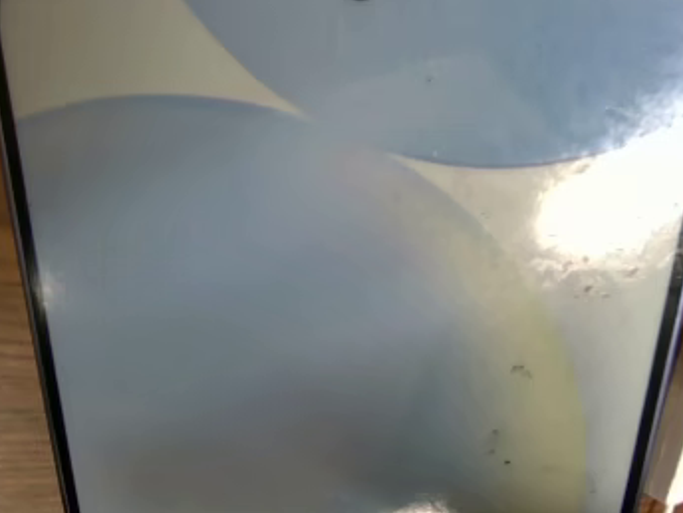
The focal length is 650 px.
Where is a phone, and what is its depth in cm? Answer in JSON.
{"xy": [362, 181], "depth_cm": 7.3}
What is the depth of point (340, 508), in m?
0.09
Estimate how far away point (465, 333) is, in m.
0.08
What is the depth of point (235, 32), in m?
0.07
